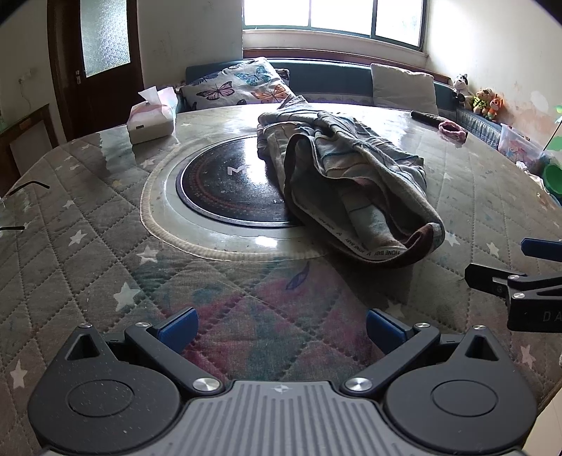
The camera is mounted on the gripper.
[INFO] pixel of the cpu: No cpu visible
[INFO] the surface at (369, 121) depth estimate (mm): 490
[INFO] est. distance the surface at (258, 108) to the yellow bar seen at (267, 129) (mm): Not found
